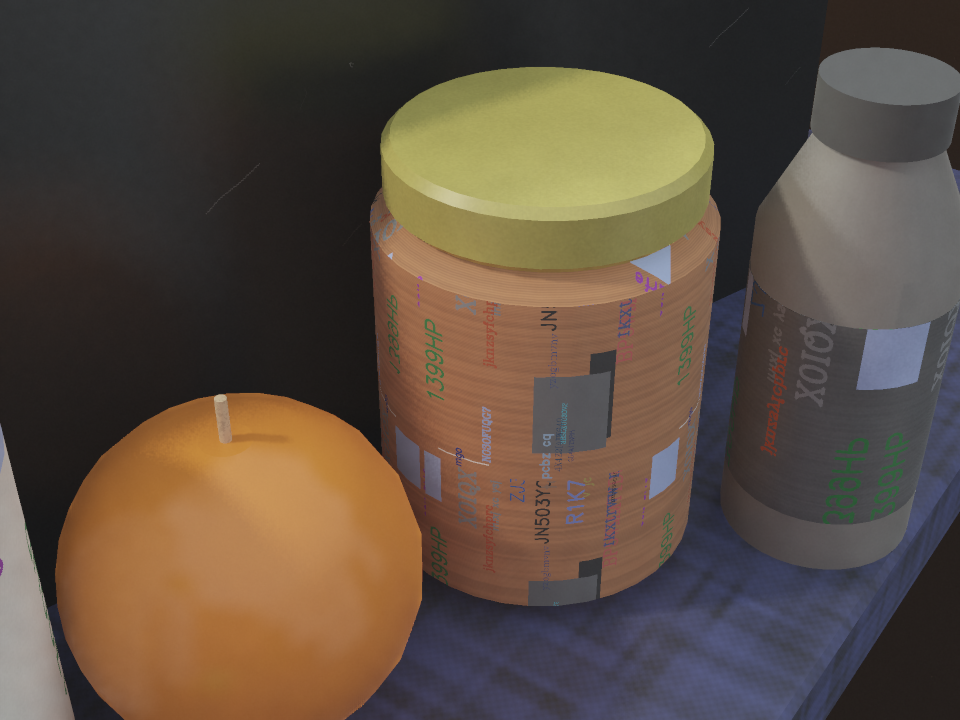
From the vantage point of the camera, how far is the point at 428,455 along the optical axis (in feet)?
1.029

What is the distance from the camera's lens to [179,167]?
300 millimetres

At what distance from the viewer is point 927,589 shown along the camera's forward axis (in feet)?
3.981

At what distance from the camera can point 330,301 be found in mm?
345

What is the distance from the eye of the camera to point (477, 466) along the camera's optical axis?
306 mm

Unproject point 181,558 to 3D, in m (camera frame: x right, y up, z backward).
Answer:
(-0.056, -0.037, -0.259)

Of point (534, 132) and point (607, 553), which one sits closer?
point (534, 132)

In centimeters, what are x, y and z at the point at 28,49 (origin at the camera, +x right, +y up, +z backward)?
(-8.7, 6.0, -26.7)

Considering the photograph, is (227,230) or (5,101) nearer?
(5,101)

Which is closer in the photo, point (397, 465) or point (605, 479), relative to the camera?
point (605, 479)

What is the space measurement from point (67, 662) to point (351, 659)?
87 mm

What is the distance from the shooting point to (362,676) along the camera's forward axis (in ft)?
0.905

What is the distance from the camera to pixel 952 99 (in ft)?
0.942

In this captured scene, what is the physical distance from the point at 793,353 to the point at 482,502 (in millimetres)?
78

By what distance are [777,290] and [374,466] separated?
100mm

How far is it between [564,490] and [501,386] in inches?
1.22

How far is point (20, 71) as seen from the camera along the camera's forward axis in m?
0.268

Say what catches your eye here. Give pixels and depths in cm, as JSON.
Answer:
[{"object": "jar", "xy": [544, 326], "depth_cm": 28.1}]
